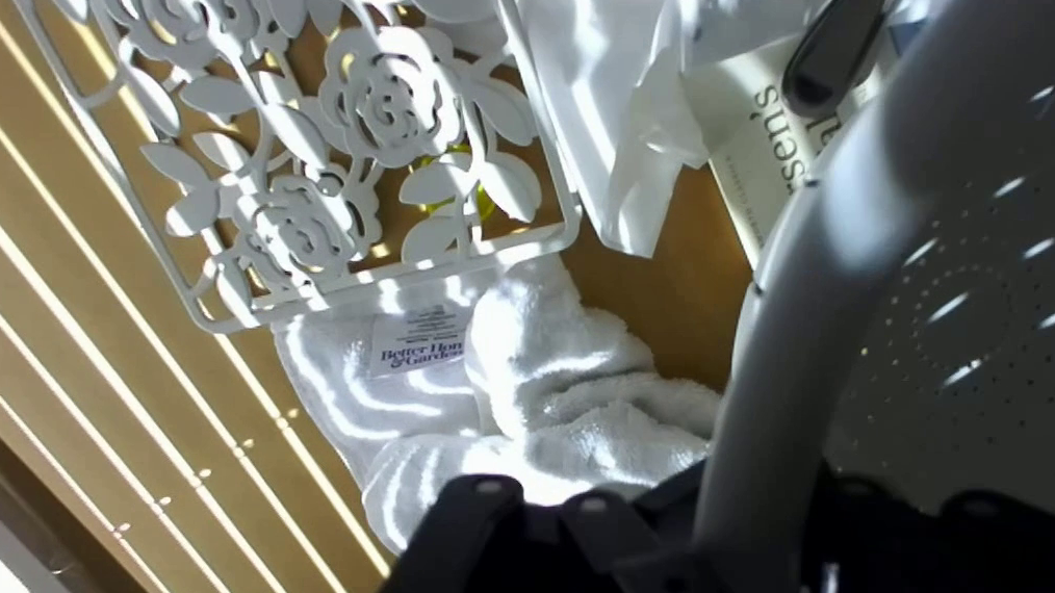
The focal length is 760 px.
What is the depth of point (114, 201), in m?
0.31
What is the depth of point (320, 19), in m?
0.26
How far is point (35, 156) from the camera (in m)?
0.30
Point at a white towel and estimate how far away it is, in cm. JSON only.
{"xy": [550, 410], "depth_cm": 30.3}
